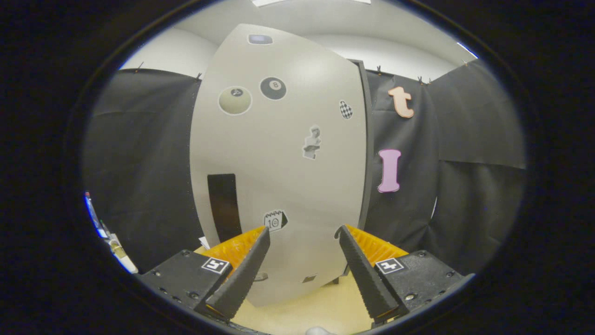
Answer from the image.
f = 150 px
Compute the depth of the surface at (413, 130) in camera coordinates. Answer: ~760 mm
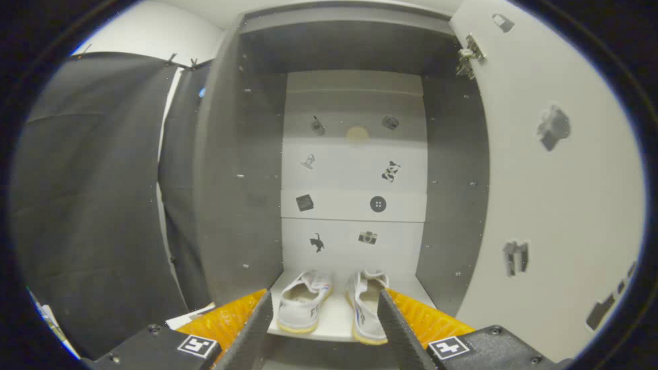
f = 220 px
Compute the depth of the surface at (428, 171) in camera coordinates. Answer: ~470 mm
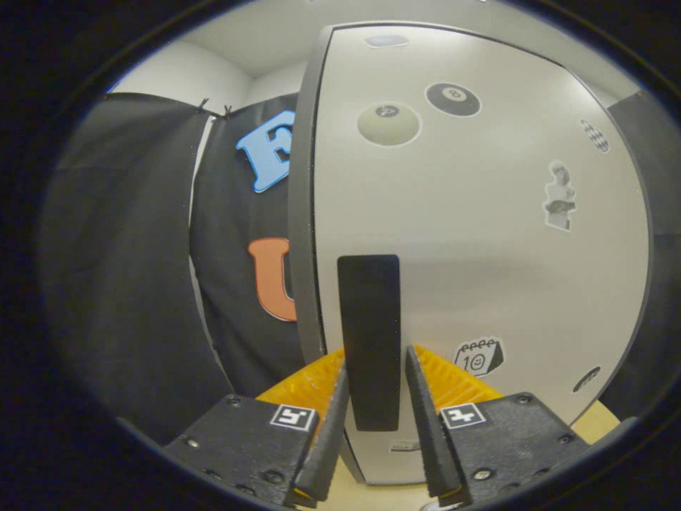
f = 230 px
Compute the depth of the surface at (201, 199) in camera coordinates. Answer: ~777 mm
